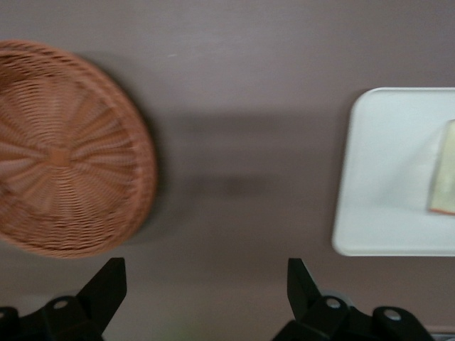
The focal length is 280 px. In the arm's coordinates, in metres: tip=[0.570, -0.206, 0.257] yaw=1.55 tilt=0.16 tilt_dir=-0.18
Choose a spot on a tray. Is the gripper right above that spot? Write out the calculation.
Tray: pixel (384, 170)
Where the gripper would land: (224, 154)
Gap right in the picture ≈ 0.239 m
Gap up in the picture ≈ -0.027 m
Picture right, in the arm's axes = (cos(yaw), sin(yaw)) = (cos(1.55), sin(1.55)) = (0.021, 1.000)
Picture up, in the arm's axes = (-sin(yaw), cos(yaw)) = (-1.000, 0.021)
Move = gap right × picture right + gap up × picture up = 0.239 × (0.021, 1.000) + (-0.027) × (-1.000, 0.021) = (0.032, 0.238) m
New position = tip + move = (0.570, -0.206) + (0.032, 0.238) = (0.602, 0.032) m
Distance to move = √(0.032² + 0.238²) = 0.240 m
Lined up (within 0.02 m)? 0.240 ≥ 0.02, so no
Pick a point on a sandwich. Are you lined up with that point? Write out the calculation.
Sandwich: pixel (442, 170)
Where the gripper would land: (224, 154)
Gap right in the picture ≈ 0.322 m
Gap up in the picture ≈ -0.026 m
Picture right, in the arm's axes = (cos(yaw), sin(yaw)) = (cos(1.55), sin(1.55)) = (0.021, 1.000)
Picture up, in the arm's axes = (-sin(yaw), cos(yaw)) = (-1.000, 0.021)
Move = gap right × picture right + gap up × picture up = 0.322 × (0.021, 1.000) + (-0.026) × (-1.000, 0.021) = (0.033, 0.321) m
New position = tip + move = (0.570, -0.206) + (0.033, 0.321) = (0.603, 0.115) m
Distance to move = √(0.033² + 0.321²) = 0.323 m
Lined up (within 0.02 m)? 0.323 ≥ 0.02, so no
